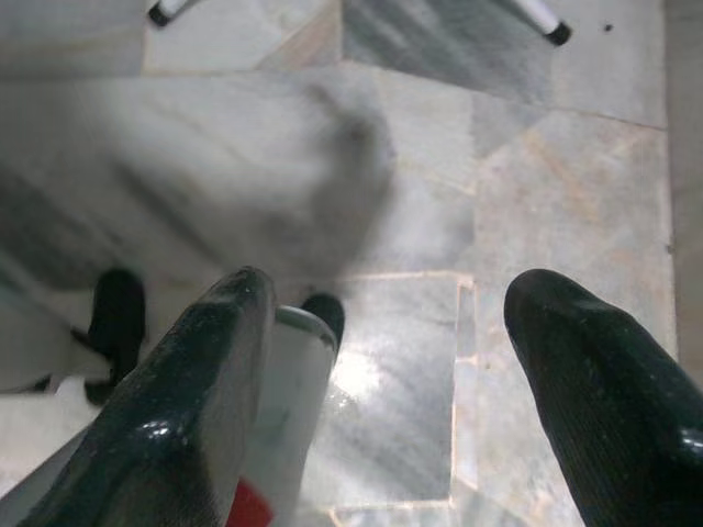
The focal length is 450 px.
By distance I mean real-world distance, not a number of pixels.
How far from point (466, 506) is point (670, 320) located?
40.8 cm

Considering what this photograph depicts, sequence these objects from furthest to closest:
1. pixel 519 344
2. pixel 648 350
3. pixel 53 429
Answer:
pixel 53 429
pixel 519 344
pixel 648 350

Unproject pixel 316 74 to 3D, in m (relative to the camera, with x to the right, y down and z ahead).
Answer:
(-0.054, -0.272, 0.660)

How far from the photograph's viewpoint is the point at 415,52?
667 millimetres

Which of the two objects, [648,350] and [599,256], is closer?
[648,350]

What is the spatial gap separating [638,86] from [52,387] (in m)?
0.845

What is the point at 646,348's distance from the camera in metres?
0.064

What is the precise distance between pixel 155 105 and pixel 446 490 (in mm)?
699

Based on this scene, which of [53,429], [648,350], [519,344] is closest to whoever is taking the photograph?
[648,350]

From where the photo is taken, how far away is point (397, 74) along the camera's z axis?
2.178 feet

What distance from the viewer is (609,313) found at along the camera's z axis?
72mm

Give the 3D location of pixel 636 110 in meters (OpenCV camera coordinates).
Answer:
(0.427, -0.224, 0.677)

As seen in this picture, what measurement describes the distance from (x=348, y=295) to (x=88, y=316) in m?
0.375

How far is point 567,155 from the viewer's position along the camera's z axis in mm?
669

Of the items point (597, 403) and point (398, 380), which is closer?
point (597, 403)

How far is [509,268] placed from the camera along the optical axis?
0.656 m

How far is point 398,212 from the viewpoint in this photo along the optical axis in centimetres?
65.4

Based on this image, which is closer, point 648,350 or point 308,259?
point 648,350

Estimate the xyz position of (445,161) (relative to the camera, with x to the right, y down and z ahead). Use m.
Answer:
(0.135, -0.142, 0.661)

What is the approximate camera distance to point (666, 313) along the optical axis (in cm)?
66.6

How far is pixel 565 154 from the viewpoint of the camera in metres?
0.669

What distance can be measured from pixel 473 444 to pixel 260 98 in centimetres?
58.8

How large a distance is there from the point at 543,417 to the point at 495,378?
60.3 centimetres
